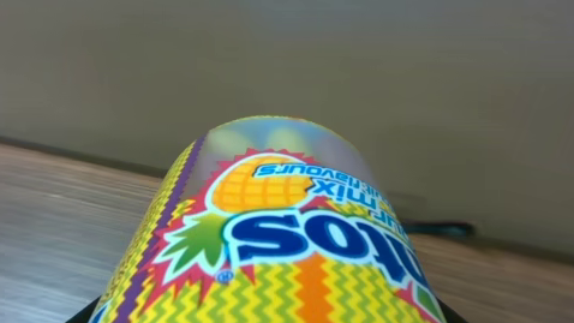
Identify the one closer to the camera: pixel (x=57, y=196) or pixel (x=516, y=46). pixel (x=516, y=46)
Identify the one closer to the camera: pixel (x=569, y=298) or pixel (x=225, y=37). pixel (x=225, y=37)
Identify the one closer to the camera: pixel (x=6, y=19) or pixel (x=19, y=229). pixel (x=6, y=19)
I'd like the distance from the camera to pixel (x=448, y=127). (Unit: inches) Number only. 8.4
how far is it pixel (x=516, y=46) to pixel (x=448, y=127)
(Unit: inches) Number only. 2.2
Could you tell me how far apart pixel (x=57, y=196) and pixel (x=19, y=229) really are in inches? Number only. 1.3
